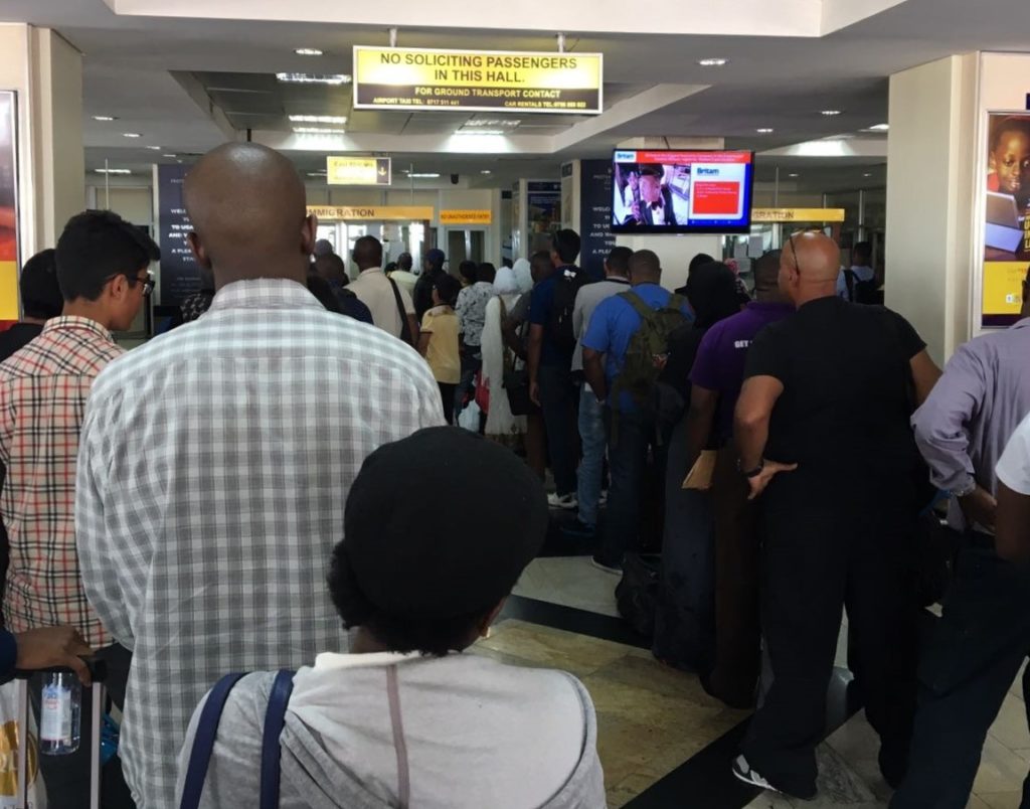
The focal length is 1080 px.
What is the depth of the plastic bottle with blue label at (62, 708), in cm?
224.2
